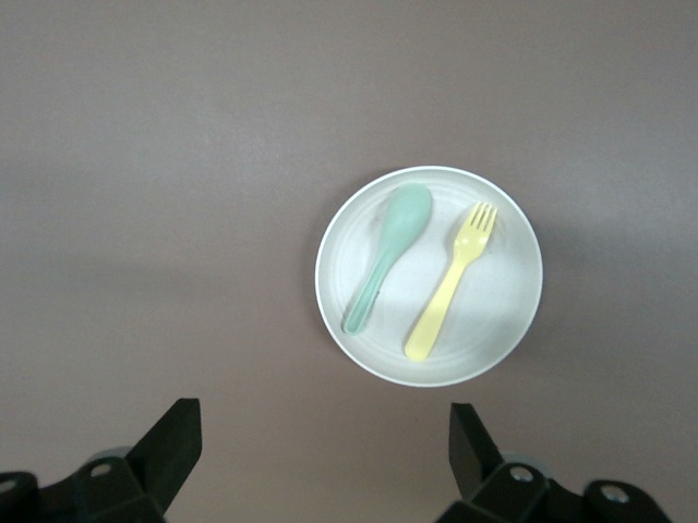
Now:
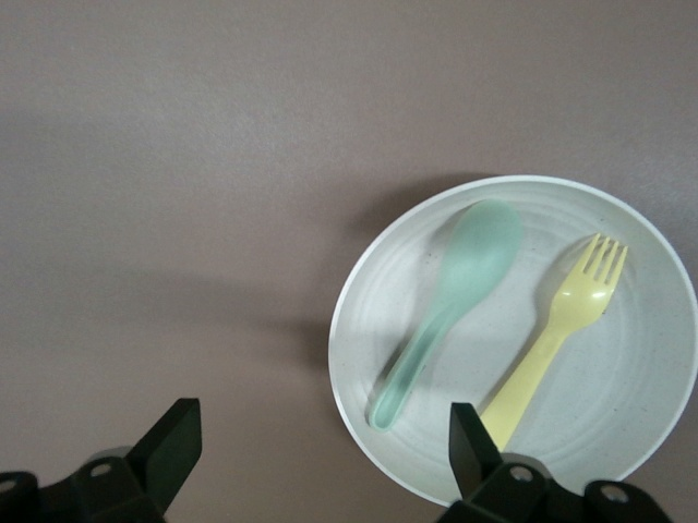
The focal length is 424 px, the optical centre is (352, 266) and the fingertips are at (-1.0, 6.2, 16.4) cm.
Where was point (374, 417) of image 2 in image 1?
[346, 326]
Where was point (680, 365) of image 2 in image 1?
[534, 282]
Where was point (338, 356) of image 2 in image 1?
[322, 287]
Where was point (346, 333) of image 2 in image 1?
[326, 271]
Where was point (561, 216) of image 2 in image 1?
[456, 191]
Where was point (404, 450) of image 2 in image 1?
[367, 349]
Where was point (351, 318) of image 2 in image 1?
[329, 261]
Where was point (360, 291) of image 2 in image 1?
[334, 243]
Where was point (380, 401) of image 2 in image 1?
[350, 316]
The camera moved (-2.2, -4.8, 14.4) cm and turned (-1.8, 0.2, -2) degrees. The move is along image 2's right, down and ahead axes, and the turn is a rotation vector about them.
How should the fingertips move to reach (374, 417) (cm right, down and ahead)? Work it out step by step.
Same point in image 1: (346, 326)
Lens distortion: small
With the camera's turn undone = (346, 326) rotated by (1.8, -0.2, 2) degrees = (343, 312)
Disparity in y = 312 - 417 = -105 px
Pixels from centre = 312 - 266 = 46 px
Depth = (focal length × move down - pixels from centre × move ahead) / disparity = (424 × (-4.8) - 46 × 14.4) / (-105) = (-2035.2 - 662.4) / (-105) = -2697.6 / (-105) = 25.7 cm
Right of the camera = (x - centre x) × depth / focal length = (374 - 352) × 25.7 / 424 = 1.3 cm
Down from the camera = (y - centre y) × depth / focal length = (417 - 266) × 25.7 / 424 = 9.2 cm
From the fingertips = (right, down, depth) - fingertips = (1.3, 9.2, 25.7) - (-1.0, 6.2, 16.4) = (2.3, 3.0, 9.3) cm
Between the fingers? no
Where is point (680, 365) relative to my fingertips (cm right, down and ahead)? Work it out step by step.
Same point in image 1: (534, 282)
Lens distortion: small
With the camera's turn undone = (534, 282) rotated by (1.8, -0.2, 2) degrees = (532, 275)
Disparity in x = 532 - 680 = -148 px
Pixels from centre = 532 - 352 = 180 px
Depth = (focal length × move right - pixels from centre × move ahead) / disparity = (424 × (-2.2) - 180 × 14.4) / (-148) = (-932.8 - 2592) / (-148) = -3524.8 / (-148) = 23.8 cm
Right of the camera ≈ 18.6 cm
Down from the camera ≈ 5.7 cm
From the fingertips = (right, down, depth) - fingertips = (18.6, 5.7, 23.8) - (-1.0, 6.2, 16.4) = (19.6, -0.5, 7.4) cm
Between the fingers? no
